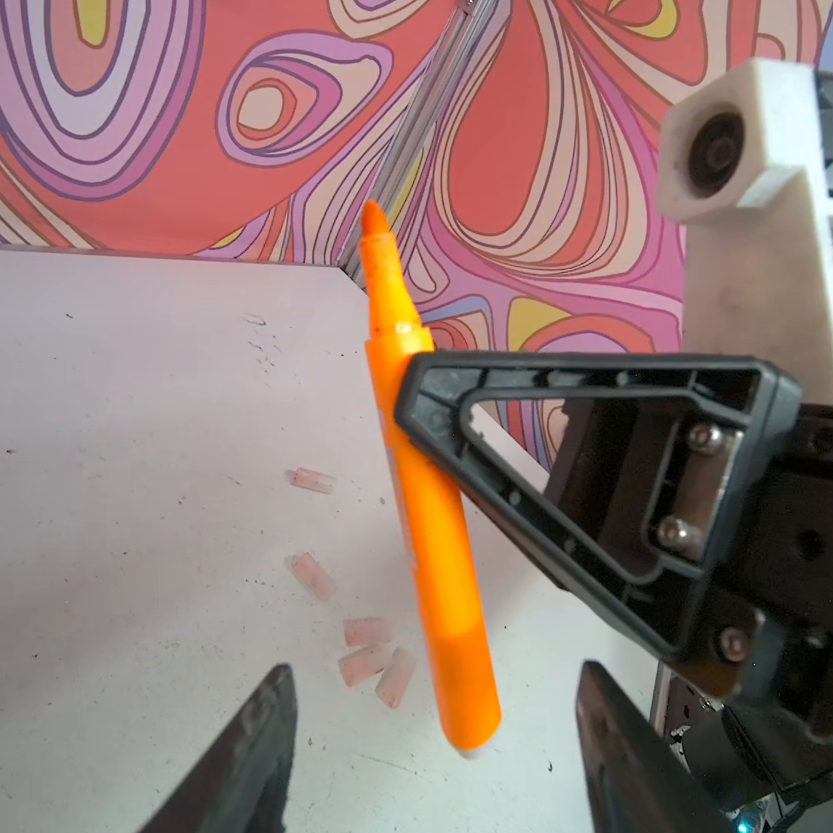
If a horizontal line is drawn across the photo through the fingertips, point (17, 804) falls below it.
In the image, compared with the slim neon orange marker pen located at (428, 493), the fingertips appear lower.
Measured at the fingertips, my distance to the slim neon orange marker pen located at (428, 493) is 0.04 m.
